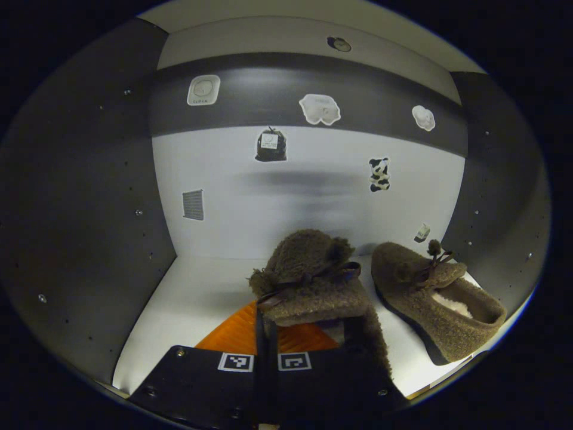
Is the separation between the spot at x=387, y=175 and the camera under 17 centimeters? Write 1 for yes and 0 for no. 0
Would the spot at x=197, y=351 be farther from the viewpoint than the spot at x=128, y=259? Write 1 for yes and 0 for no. 0
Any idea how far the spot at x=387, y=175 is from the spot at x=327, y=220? 11 centimeters.
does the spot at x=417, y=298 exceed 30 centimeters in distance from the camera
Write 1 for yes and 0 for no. 0
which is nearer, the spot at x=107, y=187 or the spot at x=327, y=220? The spot at x=107, y=187.
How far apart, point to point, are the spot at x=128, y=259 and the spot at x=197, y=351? 16 centimeters.
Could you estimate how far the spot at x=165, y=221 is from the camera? 23 centimeters.
